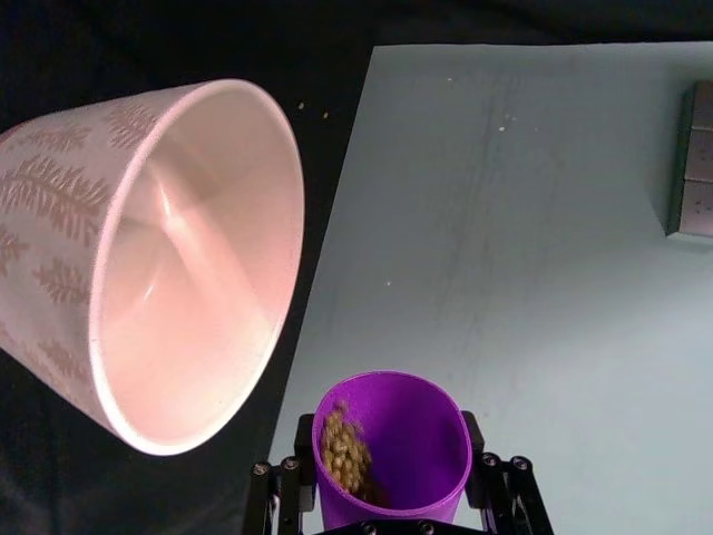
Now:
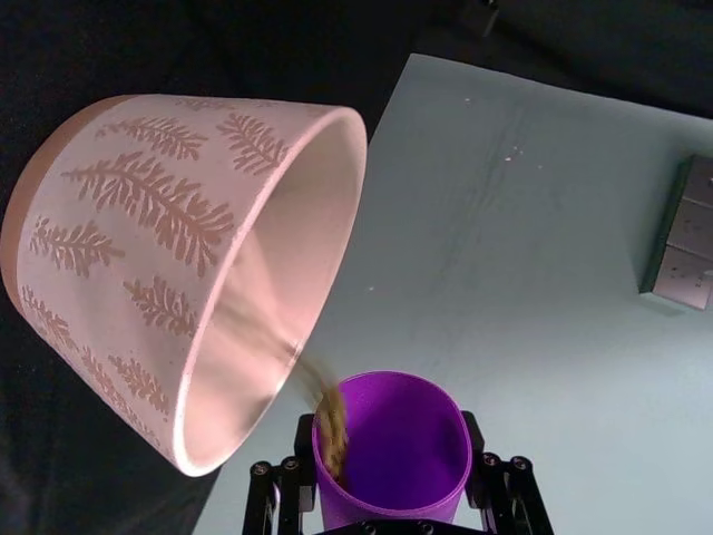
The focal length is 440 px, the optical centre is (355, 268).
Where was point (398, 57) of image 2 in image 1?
[361, 51]
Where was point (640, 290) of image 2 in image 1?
[666, 233]
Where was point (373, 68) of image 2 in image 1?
[331, 62]
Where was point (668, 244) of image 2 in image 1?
[687, 179]
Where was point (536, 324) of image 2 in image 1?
[562, 288]
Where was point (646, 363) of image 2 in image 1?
[688, 307]
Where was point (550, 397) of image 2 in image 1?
[591, 359]
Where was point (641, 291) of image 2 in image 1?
[667, 234]
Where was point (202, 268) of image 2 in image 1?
[87, 239]
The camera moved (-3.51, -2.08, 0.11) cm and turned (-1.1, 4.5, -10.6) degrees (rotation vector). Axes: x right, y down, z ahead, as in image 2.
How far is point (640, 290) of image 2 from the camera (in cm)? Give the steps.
In image 1: (666, 233)
Lens distortion: small
Corrected for the turn = (666, 233) rotated by (1.1, -4.5, 10.6) degrees = (619, 278)
Parallax in x = 619 - 640 = -21 px
Pixels from centre = 619 - 355 = 264 px
Depth = (focal length · move right - pixels from centre · move ahead) / parallax = (440 · (-3.51) - 264 · 0.11) / (-21) = (-1544.4 - 29.04) / (-21) = -1573.44 / (-21) = 74.9 cm
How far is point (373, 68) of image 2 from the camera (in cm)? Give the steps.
In image 1: (331, 62)
Lens distortion: small
Corrected for the turn = (331, 62) rotated by (1.1, -4.5, 10.6) degrees = (336, 47)
Parallax in x = 336 - 373 = -37 px
Pixels from centre = 336 - 355 = -19 px
Depth = (focal length · move right - pixels from centre · move ahead) / parallax = (440 · (-3.51) - (-19) · 0.11) / (-37) = (-1544.4 - (-2.09)) / (-37) = -1542.31 / (-37) = 41.7 cm
